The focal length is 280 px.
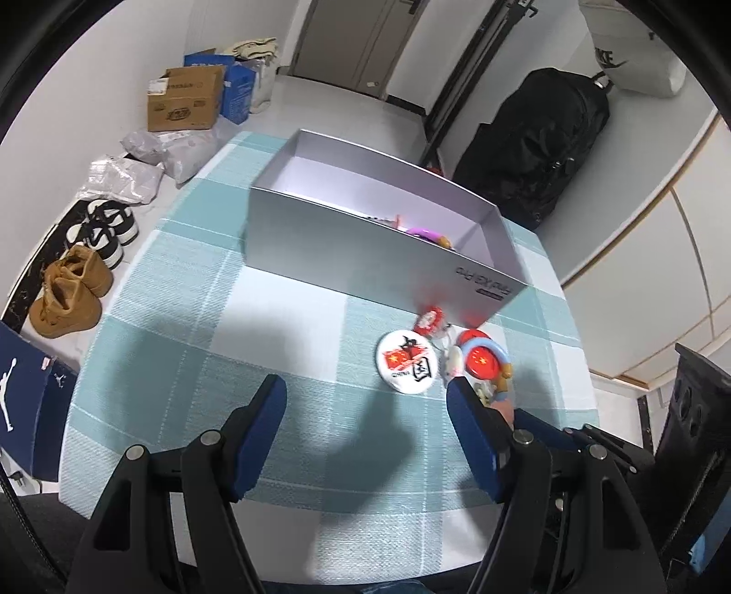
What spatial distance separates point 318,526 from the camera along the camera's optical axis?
10.7cm

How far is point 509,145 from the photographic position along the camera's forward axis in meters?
0.418

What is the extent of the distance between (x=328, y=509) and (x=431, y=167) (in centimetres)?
133.3

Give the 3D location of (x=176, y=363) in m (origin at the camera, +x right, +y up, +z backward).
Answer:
(-0.100, -0.028, -0.124)

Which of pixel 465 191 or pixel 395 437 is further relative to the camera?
pixel 465 191

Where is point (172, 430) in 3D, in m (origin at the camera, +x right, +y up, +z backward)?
(-0.095, -0.058, -0.106)

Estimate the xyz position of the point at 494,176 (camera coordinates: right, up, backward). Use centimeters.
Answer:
(25.7, 27.1, -47.3)

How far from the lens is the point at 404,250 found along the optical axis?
15.1 centimetres

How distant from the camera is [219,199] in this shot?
0.631ft

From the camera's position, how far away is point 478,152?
0.522 meters

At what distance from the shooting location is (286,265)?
0.552ft

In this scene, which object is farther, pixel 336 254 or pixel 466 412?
pixel 336 254

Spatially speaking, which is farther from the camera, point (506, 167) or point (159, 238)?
point (506, 167)

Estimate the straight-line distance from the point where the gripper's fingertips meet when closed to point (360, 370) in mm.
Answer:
32

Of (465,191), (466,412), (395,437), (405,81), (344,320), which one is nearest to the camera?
(466,412)

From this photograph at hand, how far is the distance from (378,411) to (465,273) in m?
0.096

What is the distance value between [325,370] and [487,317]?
4.86 inches

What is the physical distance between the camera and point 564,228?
0.443 meters

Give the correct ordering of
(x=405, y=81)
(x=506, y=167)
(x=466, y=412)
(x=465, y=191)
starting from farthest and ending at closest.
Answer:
(x=405, y=81) > (x=506, y=167) > (x=465, y=191) > (x=466, y=412)

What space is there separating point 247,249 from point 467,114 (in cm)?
131.6

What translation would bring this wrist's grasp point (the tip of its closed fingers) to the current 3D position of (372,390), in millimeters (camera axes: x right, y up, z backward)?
(5, -11, -27)

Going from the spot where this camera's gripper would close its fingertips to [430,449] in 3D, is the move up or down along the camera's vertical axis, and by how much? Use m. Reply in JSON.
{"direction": "down", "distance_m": 0.046}

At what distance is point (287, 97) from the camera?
136.0 centimetres

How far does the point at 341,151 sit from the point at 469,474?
24.5 cm

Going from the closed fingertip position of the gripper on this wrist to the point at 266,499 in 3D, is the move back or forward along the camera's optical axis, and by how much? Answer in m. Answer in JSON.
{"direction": "back", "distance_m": 0.024}

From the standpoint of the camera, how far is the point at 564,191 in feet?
1.448

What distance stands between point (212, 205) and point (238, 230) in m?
0.037
